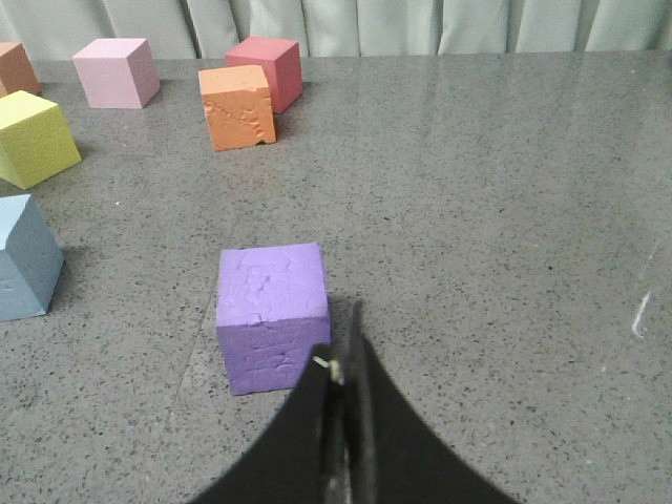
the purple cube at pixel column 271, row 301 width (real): 5.7cm
